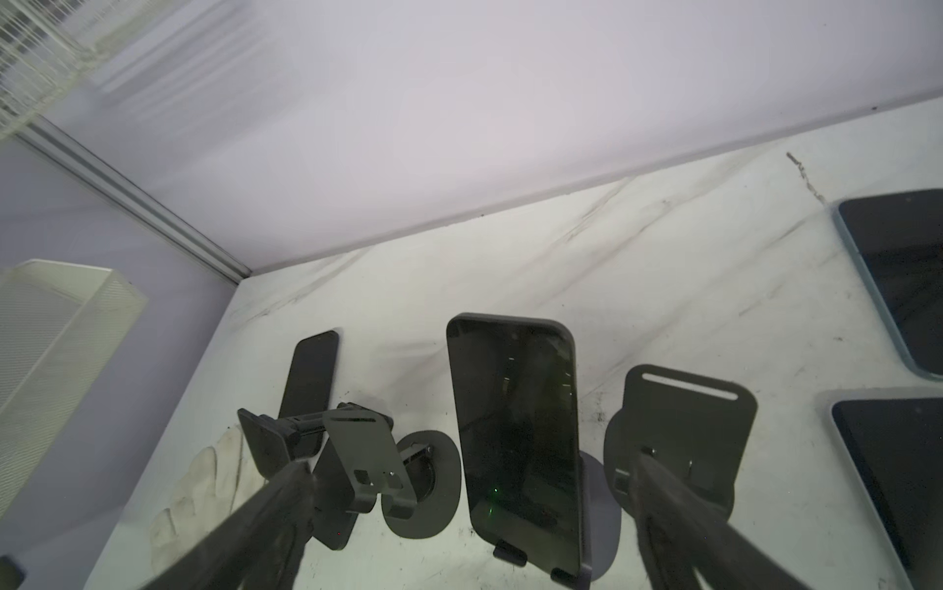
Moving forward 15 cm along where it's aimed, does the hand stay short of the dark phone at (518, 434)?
no
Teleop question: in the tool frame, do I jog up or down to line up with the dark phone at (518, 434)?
down
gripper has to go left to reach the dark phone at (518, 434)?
no
